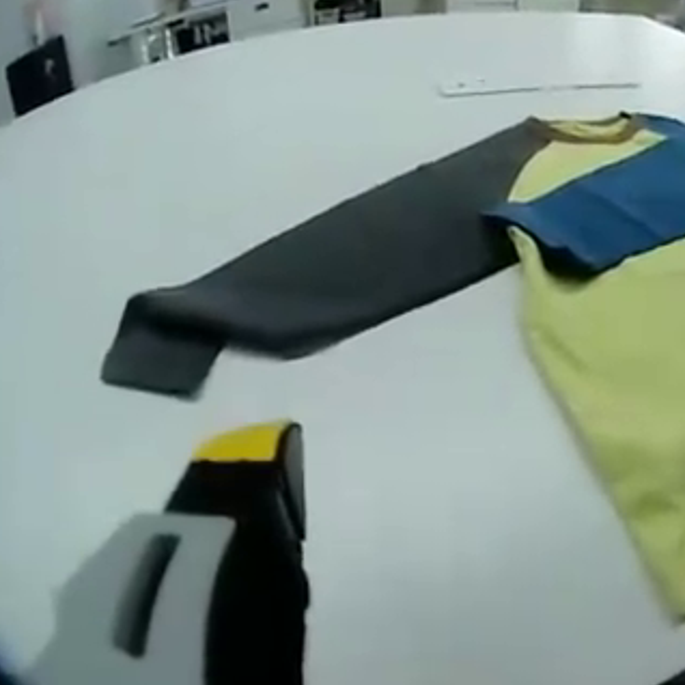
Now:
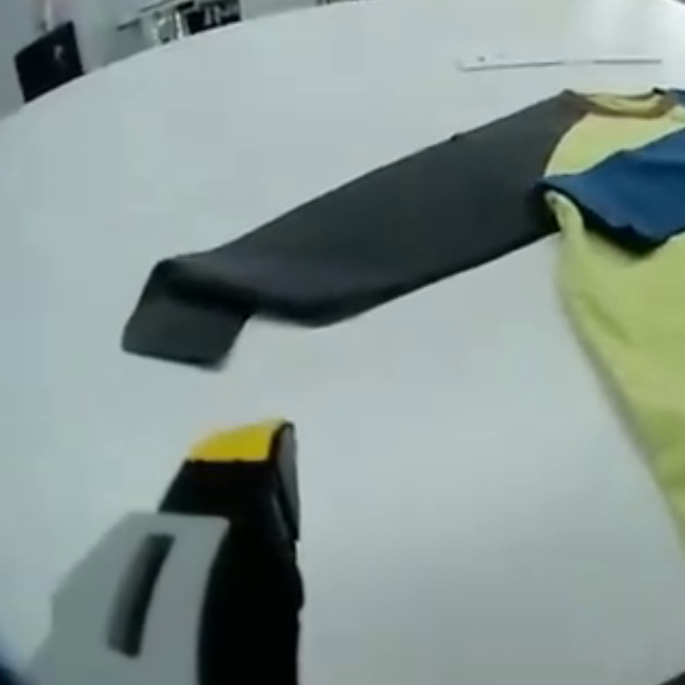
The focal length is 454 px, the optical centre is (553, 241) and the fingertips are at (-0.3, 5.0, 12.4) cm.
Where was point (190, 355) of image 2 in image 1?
[167, 386]
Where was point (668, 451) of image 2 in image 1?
[625, 480]
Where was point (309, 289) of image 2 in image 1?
[280, 322]
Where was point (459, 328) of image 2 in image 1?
[422, 360]
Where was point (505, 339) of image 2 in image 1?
[464, 370]
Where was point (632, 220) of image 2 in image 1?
[573, 245]
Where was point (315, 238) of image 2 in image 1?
[286, 270]
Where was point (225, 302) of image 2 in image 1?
[201, 334]
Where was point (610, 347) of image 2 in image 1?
[566, 378]
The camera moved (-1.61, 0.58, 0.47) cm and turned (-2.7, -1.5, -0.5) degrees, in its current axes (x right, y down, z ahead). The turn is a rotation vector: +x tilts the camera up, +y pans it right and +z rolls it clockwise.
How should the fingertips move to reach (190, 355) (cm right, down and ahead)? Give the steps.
Same point in image 1: (167, 386)
Lens distortion: too large to triangulate
Depth by eye ≈ 19.5 cm
Right of the camera ≈ -21.2 cm
Down from the camera ≈ 6.7 cm
Offset = (right, down, depth) - fingertips = (-21.2, 6.7, 19.5) - (-0.3, 5.0, 12.4) = (-20.9, 1.7, 7.1) cm
Would closing now pinch that exact spot? no
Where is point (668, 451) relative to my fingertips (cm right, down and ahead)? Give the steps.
Same point in image 1: (625, 480)
Lens distortion: too large to triangulate
Depth by eye ≈ 18.7 cm
Right of the camera ≈ 5.3 cm
Down from the camera ≈ 9.6 cm
Offset = (right, down, depth) - fingertips = (5.3, 9.6, 18.7) - (-0.3, 5.0, 12.4) = (5.6, 4.6, 6.3) cm
Would closing now pinch that exact spot? no
